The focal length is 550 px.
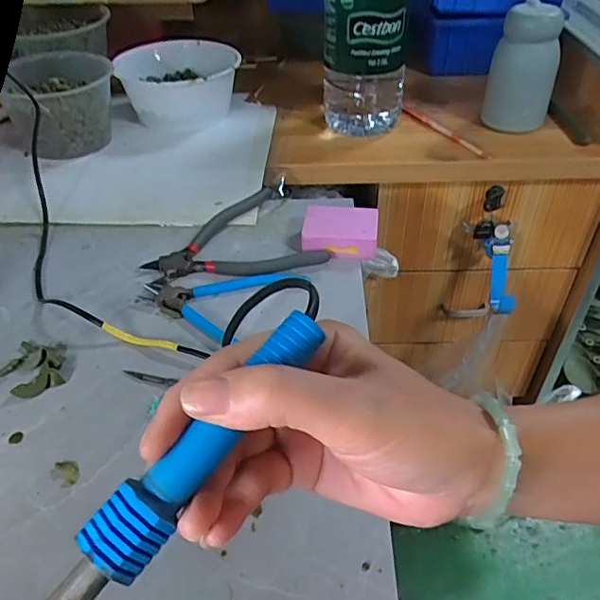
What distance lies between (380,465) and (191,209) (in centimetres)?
48.6

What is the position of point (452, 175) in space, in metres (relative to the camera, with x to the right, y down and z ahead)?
(0.197, -0.160, 0.703)

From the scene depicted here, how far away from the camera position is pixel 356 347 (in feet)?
0.727

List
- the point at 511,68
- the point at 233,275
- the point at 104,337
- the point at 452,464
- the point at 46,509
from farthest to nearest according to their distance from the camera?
the point at 511,68
the point at 233,275
the point at 104,337
the point at 46,509
the point at 452,464

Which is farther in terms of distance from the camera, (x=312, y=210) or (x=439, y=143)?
(x=439, y=143)

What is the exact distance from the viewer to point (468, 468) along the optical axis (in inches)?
8.21

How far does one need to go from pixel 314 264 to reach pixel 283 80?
55.4 centimetres

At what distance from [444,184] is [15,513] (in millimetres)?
594

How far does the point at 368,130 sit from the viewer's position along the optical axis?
772 millimetres

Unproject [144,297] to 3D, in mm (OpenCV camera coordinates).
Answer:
(-146, -2, 512)

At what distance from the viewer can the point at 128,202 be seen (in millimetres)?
642

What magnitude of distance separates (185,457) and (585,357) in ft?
4.179

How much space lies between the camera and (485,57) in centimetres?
84.4

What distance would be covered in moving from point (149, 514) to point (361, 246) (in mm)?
393

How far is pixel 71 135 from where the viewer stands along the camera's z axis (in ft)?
2.224

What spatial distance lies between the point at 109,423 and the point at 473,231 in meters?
0.534

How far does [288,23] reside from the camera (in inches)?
41.30

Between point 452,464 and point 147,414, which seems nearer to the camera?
point 452,464

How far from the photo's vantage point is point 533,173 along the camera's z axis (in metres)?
0.694

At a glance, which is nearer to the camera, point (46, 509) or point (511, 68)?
point (46, 509)

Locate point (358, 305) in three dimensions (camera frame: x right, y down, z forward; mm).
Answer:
(54, 5, 505)

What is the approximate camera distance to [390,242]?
2.624ft

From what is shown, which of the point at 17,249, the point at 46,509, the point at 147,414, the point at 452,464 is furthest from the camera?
the point at 17,249
